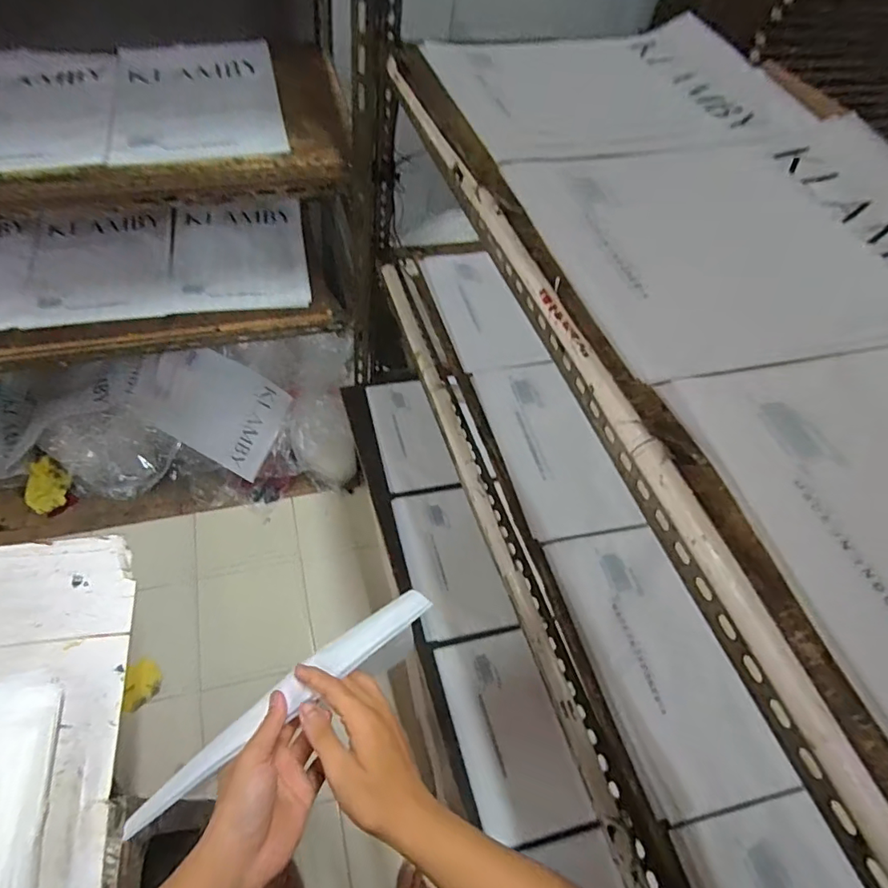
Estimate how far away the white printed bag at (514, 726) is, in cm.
90.2
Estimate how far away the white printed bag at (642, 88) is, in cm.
66.2
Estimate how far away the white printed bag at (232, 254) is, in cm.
122.7
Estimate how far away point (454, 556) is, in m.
1.050
